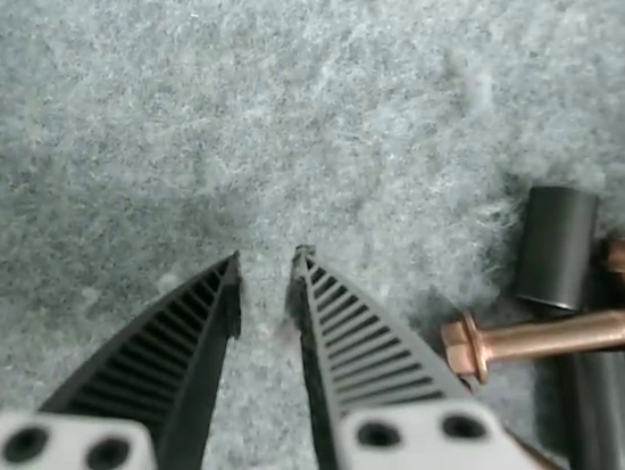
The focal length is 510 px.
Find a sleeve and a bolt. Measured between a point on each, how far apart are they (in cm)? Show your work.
Sleeve: at (557, 248), depth ≈ 13.9 cm
Bolt: at (535, 339), depth ≈ 13.5 cm
Offset in the image plane ≈ 2.5 cm
Depth offset = 13.9 - 13.5 = 0.4 cm
Straight-line distance = √(offset in the image plane² + depth offset²) = √(2.5² + 0.4²) = 2.5 cm
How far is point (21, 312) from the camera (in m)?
0.15
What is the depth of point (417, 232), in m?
0.15
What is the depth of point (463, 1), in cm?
16.5
